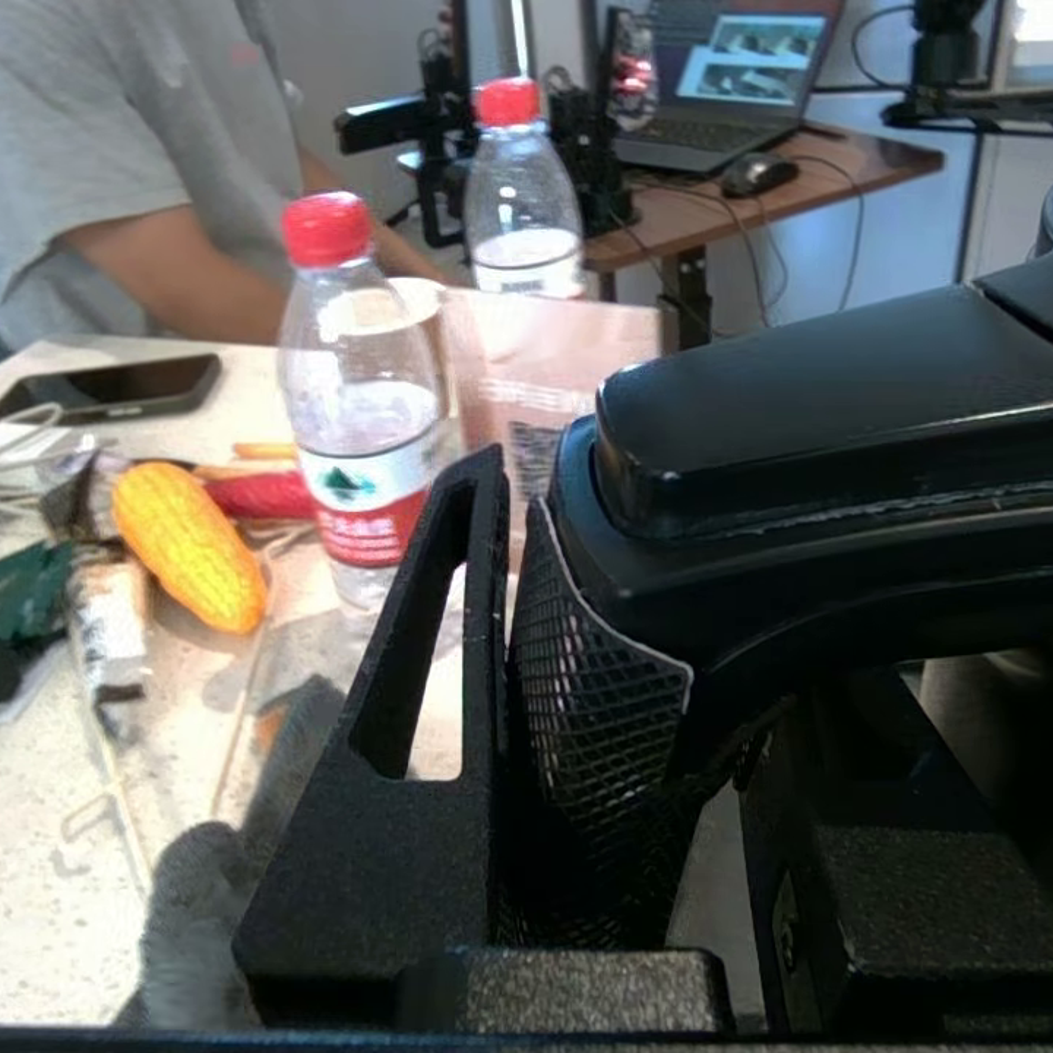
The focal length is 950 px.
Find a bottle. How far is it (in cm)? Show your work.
Position in the image: (359, 375)
Endpoints: (292, 420), (444, 383)
Span in pixels = √((444 − 292)² + (420 − 383)²) = 156 px
True span ≈ 6.4 cm
Depth = focal length × true span ÷ span in pixels = 950 × 6.4 ÷ 156 = 39.0 cm
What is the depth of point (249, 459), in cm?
62.4
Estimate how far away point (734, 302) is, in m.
1.863
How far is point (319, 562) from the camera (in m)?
0.522
